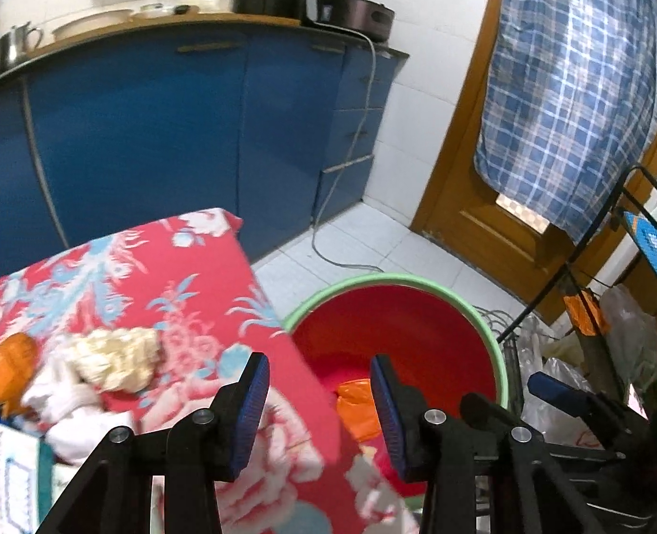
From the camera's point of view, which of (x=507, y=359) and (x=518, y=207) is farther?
(x=518, y=207)

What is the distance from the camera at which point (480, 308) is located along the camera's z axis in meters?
1.099

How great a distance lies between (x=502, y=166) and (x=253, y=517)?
1.224 metres

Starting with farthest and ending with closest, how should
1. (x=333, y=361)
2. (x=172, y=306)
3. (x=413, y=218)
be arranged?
(x=413, y=218) → (x=333, y=361) → (x=172, y=306)

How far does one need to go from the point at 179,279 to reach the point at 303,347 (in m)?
0.165

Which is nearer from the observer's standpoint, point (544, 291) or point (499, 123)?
point (544, 291)

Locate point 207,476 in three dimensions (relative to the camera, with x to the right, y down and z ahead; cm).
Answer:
(-2.9, 5.0, 5.4)

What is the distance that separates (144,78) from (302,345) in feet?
1.736

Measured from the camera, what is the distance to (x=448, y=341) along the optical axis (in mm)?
333

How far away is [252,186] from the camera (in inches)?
31.43

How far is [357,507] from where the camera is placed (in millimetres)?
139

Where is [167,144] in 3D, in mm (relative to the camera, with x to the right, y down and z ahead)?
(-327, -256, 502)

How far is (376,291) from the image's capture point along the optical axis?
332mm

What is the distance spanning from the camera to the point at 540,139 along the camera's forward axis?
2.643 feet

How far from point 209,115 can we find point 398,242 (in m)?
0.978

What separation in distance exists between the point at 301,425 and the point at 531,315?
622 millimetres

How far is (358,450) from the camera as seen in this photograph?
0.169 meters

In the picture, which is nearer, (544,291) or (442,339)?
(442,339)

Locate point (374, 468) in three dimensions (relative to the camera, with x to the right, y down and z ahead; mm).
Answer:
(31, 133, 161)

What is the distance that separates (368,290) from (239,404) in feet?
0.851

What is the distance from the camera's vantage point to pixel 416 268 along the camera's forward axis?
119.3 centimetres

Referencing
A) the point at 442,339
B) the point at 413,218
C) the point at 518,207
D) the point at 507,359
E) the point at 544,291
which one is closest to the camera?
the point at 442,339

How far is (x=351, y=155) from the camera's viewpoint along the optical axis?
1.143 m
